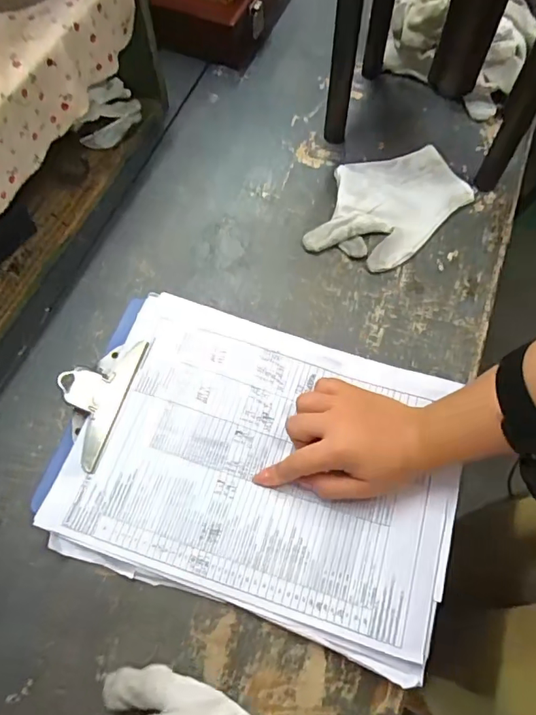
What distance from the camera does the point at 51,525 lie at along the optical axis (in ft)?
1.24

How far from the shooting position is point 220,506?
0.40 meters

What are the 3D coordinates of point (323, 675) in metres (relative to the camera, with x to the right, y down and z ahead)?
(0.040, 0.232, 0.359)

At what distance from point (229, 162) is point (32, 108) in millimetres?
219

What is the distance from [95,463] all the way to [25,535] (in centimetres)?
7.4

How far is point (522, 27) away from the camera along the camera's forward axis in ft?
1.94

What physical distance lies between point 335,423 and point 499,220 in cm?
31.4

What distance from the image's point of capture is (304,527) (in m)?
0.39

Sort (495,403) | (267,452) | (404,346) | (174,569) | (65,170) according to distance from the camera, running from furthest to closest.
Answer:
(65,170) > (404,346) > (267,452) > (174,569) > (495,403)

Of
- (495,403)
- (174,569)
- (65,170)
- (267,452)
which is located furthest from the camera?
(65,170)

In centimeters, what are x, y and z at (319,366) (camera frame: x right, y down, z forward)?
(4.6, 0.9, 44.1)

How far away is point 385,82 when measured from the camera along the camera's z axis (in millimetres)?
621

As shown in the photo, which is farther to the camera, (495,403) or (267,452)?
(267,452)

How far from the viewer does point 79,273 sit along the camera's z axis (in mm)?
488

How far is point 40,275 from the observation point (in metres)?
0.48

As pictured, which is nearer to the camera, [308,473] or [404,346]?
[308,473]

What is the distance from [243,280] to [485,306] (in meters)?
0.24

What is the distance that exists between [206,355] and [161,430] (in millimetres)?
76

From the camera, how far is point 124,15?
45.2cm

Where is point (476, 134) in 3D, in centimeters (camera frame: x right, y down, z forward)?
(24.6, -26.3, 57.9)

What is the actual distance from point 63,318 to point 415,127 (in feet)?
1.48

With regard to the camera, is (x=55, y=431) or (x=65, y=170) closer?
(x=55, y=431)

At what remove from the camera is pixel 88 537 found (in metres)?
0.38
